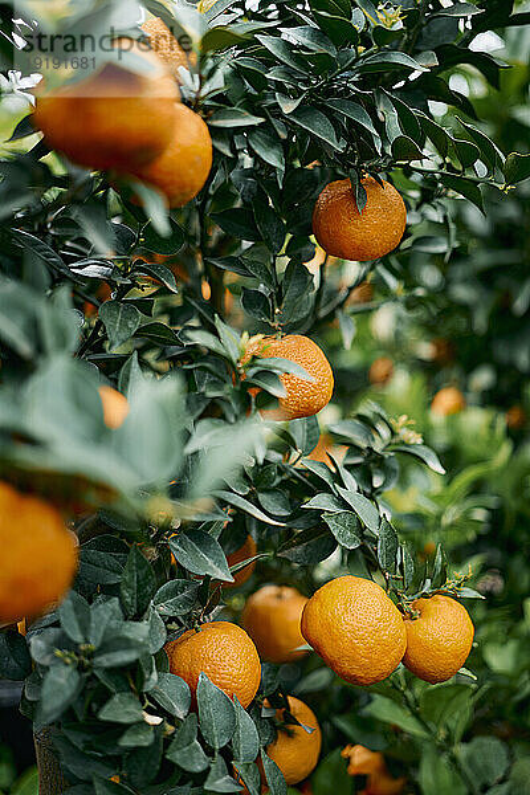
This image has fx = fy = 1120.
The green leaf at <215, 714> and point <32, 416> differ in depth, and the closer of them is point <32, 416>.
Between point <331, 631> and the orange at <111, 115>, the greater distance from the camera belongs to point <331, 631>.
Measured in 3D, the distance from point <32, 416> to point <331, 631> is 27.9 centimeters.
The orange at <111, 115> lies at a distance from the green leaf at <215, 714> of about 33.2 centimeters.
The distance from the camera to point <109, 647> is 57.5 centimeters.
